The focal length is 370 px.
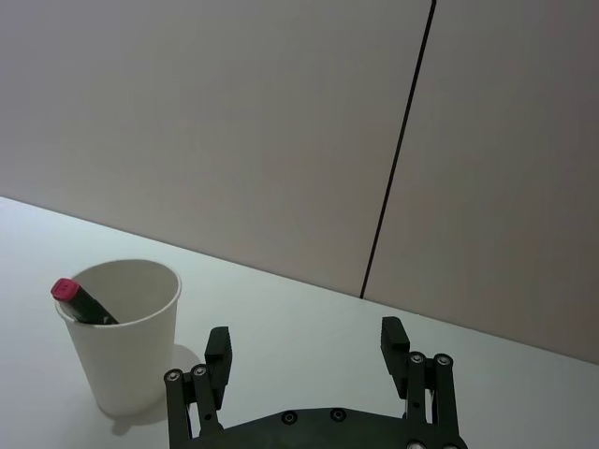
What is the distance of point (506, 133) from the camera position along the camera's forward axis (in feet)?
1.463

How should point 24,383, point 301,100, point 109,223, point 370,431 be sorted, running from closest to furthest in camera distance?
point 370,431 < point 24,383 < point 301,100 < point 109,223

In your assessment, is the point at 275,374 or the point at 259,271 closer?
the point at 275,374

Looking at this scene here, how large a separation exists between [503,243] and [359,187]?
21.1 cm

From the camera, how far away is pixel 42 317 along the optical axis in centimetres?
45.2

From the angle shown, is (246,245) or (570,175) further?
(246,245)

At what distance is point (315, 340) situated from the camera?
0.495 m

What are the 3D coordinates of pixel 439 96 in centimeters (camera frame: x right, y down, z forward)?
(16.9, -15.6, 44.7)

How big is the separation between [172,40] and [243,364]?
17.20 inches

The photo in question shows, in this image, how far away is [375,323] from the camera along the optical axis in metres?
0.537

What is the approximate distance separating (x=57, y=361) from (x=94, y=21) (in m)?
0.452

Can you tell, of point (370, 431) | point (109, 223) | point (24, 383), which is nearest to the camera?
point (370, 431)

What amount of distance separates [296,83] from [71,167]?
0.424 metres

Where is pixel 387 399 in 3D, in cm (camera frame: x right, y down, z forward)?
(10.3, 21.2, 44.1)

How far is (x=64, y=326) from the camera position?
446 mm

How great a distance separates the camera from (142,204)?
62.4cm

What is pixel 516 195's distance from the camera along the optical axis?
47.3cm

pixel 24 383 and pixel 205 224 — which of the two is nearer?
pixel 24 383

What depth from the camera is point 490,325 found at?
0.564 metres

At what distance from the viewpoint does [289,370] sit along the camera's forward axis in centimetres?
45.1

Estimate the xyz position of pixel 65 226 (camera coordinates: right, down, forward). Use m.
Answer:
(-0.386, 0.004, 0.596)

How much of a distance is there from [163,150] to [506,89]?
0.479 meters

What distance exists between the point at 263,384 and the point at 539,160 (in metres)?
0.432
